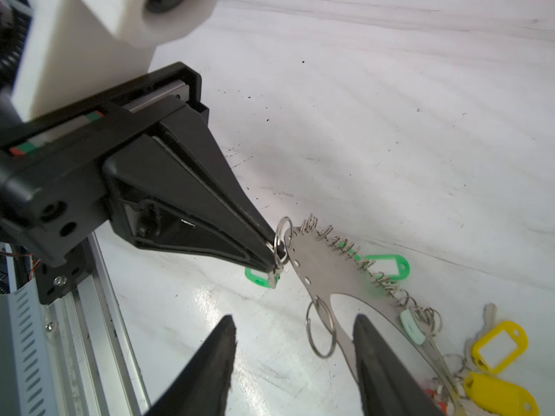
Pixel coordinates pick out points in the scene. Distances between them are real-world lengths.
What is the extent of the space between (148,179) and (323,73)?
12.83 inches

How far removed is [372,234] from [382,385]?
19.5 cm

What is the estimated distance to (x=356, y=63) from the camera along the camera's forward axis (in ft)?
1.09

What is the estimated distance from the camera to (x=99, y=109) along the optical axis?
0.10 metres

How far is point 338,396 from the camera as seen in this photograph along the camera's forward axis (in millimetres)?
212

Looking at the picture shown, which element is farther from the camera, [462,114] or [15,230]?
[462,114]

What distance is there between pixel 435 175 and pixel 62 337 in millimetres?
462

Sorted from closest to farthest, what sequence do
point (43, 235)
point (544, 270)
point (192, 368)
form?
point (192, 368) → point (43, 235) → point (544, 270)

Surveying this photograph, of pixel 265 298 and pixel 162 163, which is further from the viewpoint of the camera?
pixel 265 298

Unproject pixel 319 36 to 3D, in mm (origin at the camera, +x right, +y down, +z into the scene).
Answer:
(70, -262, 370)

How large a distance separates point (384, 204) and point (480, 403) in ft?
0.55

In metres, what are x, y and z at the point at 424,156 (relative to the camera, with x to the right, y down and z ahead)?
(0.171, -0.056, 0.261)

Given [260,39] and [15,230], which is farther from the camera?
[260,39]

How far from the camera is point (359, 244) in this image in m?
0.25

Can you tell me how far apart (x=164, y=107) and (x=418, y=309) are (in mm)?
248

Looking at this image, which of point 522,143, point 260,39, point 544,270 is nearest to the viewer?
point 544,270

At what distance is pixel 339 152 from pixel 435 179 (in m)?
0.11

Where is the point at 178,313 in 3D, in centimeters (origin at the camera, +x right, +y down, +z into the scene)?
(-10.7, 10.7, 27.5)

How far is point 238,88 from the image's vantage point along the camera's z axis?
374 mm

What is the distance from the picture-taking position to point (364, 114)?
0.985ft

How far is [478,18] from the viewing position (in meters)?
0.31

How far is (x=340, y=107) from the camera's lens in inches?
12.36

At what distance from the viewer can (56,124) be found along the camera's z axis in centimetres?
9.0
